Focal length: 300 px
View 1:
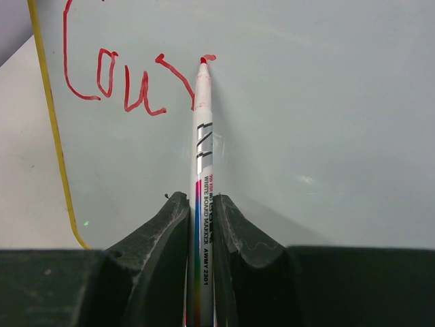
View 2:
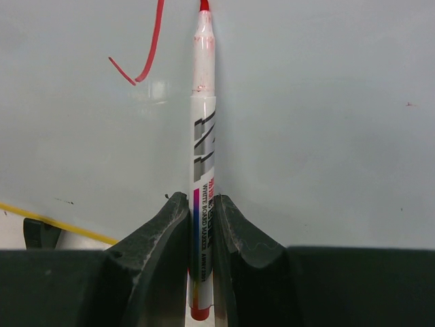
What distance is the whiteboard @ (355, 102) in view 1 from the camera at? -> around 5.3 inches
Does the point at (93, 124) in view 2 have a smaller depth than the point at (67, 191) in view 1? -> yep
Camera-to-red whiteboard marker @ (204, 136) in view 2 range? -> around 4.6 inches
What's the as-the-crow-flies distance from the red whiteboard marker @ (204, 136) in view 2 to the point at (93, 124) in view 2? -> around 2.7 inches
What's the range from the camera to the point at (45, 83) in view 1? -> around 8.3 inches
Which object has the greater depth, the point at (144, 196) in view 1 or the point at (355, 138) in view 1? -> the point at (144, 196) in view 1
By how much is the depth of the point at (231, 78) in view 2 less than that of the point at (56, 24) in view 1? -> 2.6 inches
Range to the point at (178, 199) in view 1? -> around 5.1 inches
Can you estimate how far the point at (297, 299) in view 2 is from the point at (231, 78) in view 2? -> around 4.0 inches
